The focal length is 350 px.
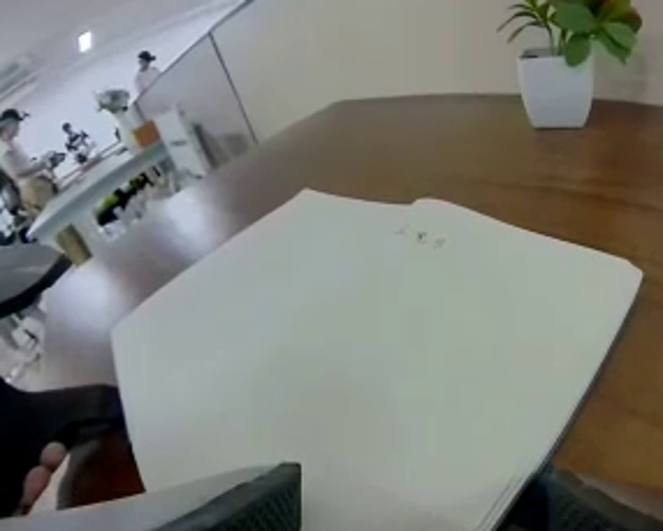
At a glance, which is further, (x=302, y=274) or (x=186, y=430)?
(x=302, y=274)

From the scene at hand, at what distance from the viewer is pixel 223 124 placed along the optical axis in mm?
1228

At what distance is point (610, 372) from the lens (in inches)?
3.85

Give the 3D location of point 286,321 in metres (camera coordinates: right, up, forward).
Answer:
(-0.024, -0.029, 0.187)

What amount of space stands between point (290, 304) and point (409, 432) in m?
0.108

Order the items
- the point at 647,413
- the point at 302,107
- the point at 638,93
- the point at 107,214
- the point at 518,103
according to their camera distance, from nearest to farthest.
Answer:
the point at 647,413 → the point at 638,93 → the point at 518,103 → the point at 302,107 → the point at 107,214

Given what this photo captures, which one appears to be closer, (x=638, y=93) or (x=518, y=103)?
(x=638, y=93)

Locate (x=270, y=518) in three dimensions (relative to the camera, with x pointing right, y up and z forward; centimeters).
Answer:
(-1.8, -6.0, 7.3)

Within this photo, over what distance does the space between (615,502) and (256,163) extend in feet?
1.746

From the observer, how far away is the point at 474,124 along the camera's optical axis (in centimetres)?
33.9

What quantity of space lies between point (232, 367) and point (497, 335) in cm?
12.9

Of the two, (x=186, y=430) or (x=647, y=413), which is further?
(x=186, y=430)

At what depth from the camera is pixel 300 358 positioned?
160 millimetres

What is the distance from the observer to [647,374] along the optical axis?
0.293 feet

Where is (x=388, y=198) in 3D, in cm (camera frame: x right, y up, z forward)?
(4.3, 5.3, 26.8)

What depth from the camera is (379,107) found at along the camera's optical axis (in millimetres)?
523

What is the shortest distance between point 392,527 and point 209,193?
469 millimetres

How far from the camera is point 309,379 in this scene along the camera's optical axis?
0.484ft

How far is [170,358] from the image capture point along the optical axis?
0.679ft

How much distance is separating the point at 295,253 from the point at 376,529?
0.181m

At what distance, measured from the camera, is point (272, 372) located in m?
0.161

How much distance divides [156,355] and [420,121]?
1.192ft

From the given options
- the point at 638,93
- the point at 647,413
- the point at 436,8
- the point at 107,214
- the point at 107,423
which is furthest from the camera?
the point at 107,214
